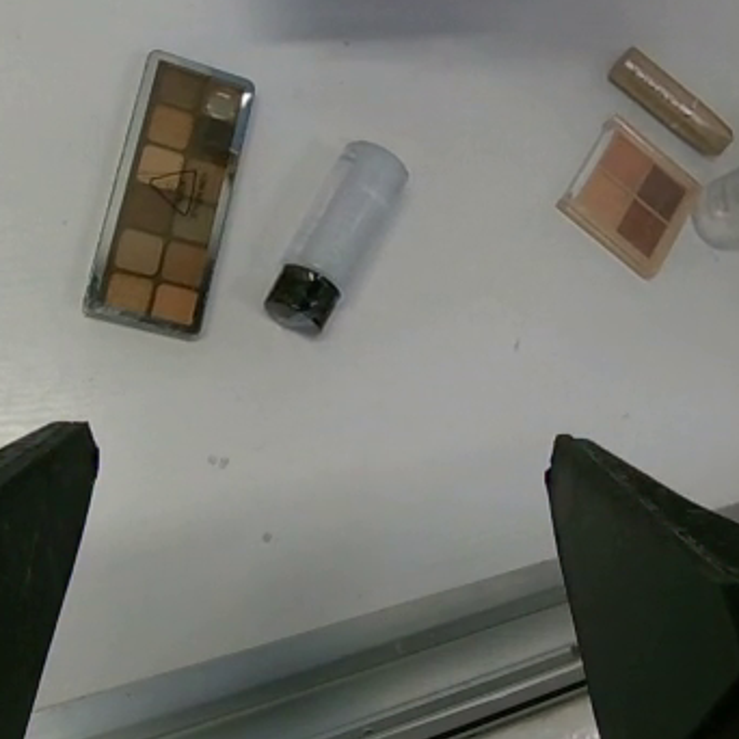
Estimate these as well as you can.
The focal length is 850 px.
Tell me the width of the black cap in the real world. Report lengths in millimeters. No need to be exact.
27
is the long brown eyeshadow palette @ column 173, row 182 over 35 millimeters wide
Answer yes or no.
Yes
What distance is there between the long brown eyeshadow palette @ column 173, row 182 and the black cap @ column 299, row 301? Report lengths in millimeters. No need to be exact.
82
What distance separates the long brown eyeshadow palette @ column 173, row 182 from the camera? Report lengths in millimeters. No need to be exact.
389
